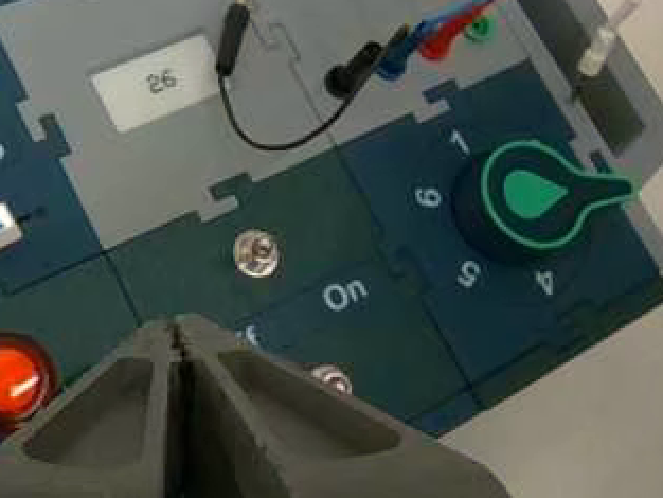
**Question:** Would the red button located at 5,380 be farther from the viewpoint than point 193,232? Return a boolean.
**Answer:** False

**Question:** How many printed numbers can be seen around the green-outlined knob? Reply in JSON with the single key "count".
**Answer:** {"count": 4}

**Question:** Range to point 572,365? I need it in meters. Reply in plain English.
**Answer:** It's 0.470 metres away.

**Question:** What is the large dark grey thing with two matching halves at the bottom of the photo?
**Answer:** A gripper's fingers

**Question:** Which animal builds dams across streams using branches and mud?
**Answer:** Beavers build dams across streams using branches and mud.

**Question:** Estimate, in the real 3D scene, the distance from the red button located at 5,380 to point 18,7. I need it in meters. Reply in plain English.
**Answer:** That's roughly 0.140 metres.

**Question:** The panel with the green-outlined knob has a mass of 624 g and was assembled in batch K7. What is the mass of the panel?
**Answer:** The panel has a mass of 624 g.

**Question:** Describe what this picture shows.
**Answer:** A gripper is held over a blue and grey panel with a green-outlined knob, an orange-red button, metal switches and some coloured wires.

